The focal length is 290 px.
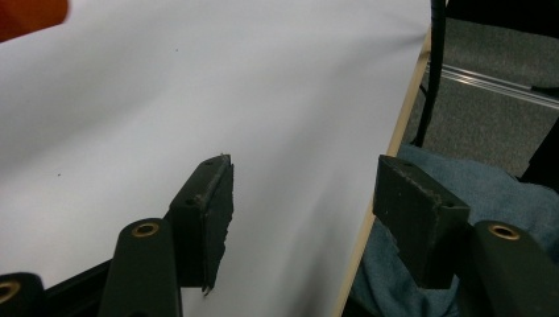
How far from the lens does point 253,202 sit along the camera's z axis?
0.160 metres

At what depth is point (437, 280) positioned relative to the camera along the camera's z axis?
0.249 ft

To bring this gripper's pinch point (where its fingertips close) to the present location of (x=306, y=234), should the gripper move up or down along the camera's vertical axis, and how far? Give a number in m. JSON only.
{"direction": "down", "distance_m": 0.032}

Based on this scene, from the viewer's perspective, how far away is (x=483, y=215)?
0.251 meters

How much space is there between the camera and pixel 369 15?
10.70 inches

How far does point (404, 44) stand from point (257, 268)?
21.7cm

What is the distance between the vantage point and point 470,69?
3.644ft

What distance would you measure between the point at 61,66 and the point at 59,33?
0.054 meters

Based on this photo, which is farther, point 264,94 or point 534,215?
point 534,215

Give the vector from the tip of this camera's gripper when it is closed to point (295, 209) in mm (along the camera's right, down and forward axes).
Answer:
(-1, 20, 43)

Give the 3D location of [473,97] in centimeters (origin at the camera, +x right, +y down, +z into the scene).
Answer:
(70.1, -22.2, 102.4)

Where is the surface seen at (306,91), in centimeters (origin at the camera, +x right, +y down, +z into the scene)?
(2.0, -4.9, 21.2)

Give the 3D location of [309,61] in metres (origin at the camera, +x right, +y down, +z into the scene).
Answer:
(0.024, -0.079, 0.233)

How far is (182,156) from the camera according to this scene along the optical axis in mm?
180

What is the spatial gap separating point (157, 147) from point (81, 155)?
4.8 centimetres

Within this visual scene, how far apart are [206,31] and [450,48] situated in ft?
4.157

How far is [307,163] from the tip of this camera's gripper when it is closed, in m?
0.062

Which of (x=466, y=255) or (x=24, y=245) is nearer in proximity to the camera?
(x=466, y=255)

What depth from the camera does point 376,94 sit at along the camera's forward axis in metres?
0.208

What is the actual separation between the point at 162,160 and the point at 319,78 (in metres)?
0.128

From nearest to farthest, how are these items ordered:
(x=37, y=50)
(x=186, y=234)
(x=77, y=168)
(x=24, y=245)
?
1. (x=186, y=234)
2. (x=24, y=245)
3. (x=77, y=168)
4. (x=37, y=50)

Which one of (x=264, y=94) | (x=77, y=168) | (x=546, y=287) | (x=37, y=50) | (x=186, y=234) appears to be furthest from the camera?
(x=37, y=50)

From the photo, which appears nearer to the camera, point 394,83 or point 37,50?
point 394,83

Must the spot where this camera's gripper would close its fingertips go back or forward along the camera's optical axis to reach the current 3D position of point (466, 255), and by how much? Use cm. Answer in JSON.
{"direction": "back", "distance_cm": 4.3}

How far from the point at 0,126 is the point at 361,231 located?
0.813 ft

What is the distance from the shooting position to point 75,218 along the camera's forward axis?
0.156 m

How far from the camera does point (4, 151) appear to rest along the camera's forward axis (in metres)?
0.184
